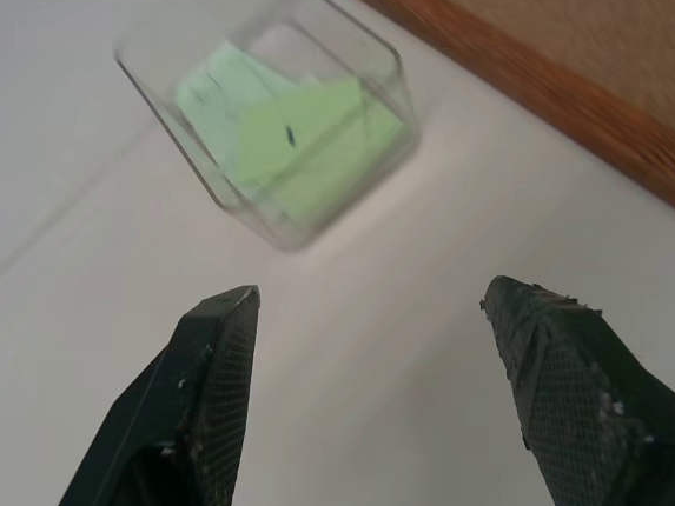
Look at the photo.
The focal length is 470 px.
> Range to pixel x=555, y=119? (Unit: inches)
8.1 inches.
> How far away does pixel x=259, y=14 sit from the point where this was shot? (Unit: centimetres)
30.0 centimetres.
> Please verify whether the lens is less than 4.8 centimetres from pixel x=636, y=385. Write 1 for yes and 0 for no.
0
